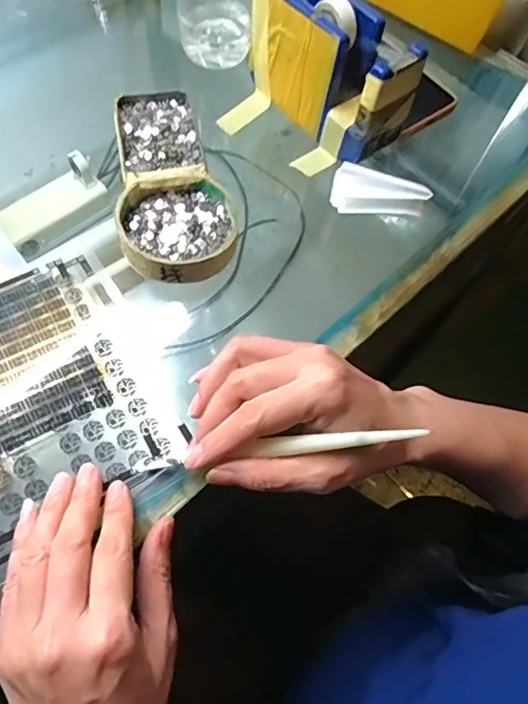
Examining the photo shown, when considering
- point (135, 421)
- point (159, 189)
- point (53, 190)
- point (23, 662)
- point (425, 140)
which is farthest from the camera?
point (425, 140)

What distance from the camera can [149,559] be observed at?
25.1cm

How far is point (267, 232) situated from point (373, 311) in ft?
0.909

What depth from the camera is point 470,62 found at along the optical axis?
1.682 ft

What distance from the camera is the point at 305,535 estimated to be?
49.5 centimetres

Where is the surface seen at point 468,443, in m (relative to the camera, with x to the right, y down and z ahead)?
(0.117, 0.053, 0.289)

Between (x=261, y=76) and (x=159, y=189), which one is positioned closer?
(x=159, y=189)

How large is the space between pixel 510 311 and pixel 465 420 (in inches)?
44.05

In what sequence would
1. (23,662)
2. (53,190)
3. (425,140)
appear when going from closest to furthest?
(23,662) → (53,190) → (425,140)

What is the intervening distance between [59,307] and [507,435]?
0.287 metres

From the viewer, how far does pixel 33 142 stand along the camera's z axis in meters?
0.626

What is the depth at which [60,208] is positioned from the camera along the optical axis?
1.794 ft

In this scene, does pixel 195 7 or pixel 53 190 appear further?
pixel 53 190

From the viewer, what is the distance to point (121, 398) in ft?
0.970

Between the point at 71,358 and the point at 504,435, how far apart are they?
264 mm

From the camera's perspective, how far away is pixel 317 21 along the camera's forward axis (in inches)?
14.10

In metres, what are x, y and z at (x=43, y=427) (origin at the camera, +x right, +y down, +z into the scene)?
(-0.128, 0.045, 0.282)

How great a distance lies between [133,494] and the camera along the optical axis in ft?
0.901

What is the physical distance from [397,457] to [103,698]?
183 mm

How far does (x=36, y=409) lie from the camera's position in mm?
285

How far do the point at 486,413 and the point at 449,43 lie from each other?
381 millimetres

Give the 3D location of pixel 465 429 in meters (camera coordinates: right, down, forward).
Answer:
(0.117, 0.046, 0.293)

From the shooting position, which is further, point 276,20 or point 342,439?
point 276,20
